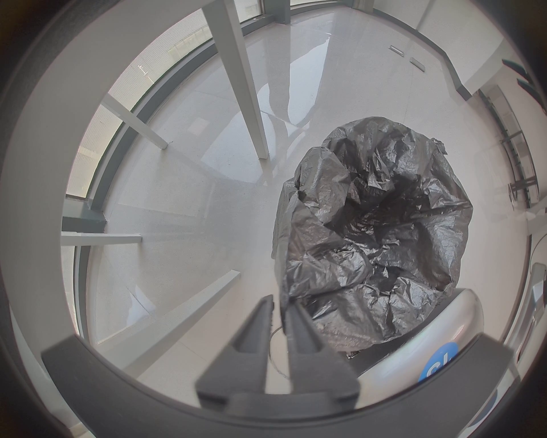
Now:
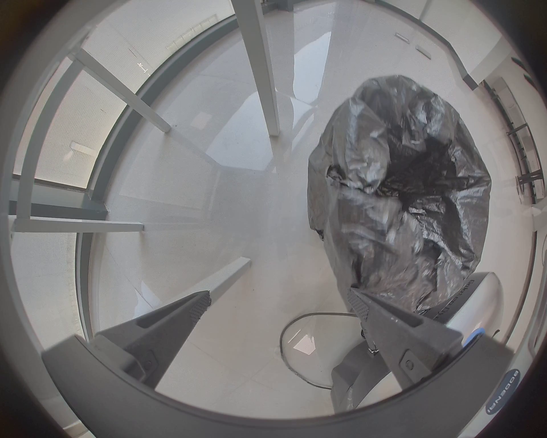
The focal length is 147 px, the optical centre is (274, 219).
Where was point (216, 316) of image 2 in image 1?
[209, 322]
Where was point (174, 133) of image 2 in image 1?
[170, 150]
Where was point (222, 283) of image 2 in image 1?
[213, 295]
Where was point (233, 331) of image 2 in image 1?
[224, 336]
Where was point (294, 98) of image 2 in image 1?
[284, 118]
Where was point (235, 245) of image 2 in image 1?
[226, 259]
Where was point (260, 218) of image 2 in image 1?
[249, 235]
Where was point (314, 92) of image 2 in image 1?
[303, 112]
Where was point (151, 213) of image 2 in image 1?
[148, 225]
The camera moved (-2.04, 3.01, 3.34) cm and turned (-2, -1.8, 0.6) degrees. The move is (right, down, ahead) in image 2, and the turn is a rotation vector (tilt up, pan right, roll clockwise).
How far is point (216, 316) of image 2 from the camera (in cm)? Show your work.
In image 1: (209, 322)
Lens distortion: too large to triangulate
Estimated depth ≈ 34.2 cm
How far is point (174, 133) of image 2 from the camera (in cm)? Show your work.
In image 1: (170, 150)
Lens distortion: too large to triangulate
Estimated depth ≈ 37.8 cm
